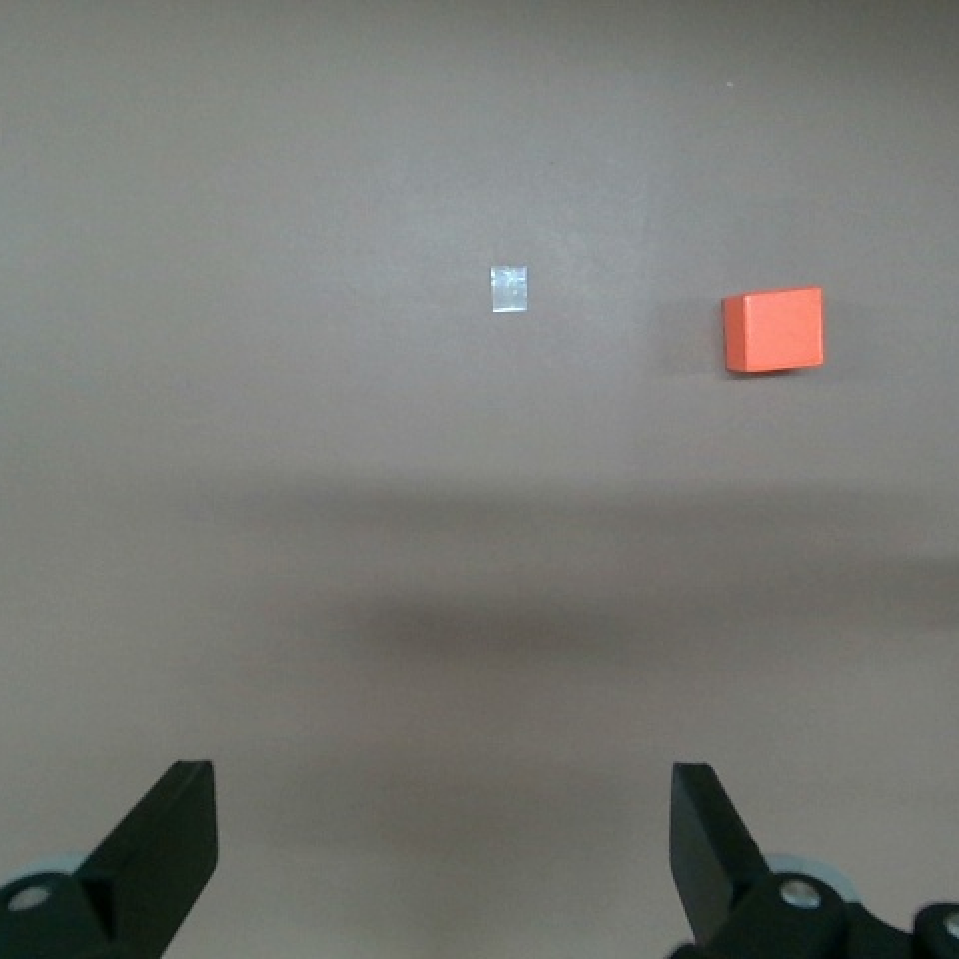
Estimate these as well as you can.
| required jaw opening for the red block at (774, 328) (cm) | 5.9 |
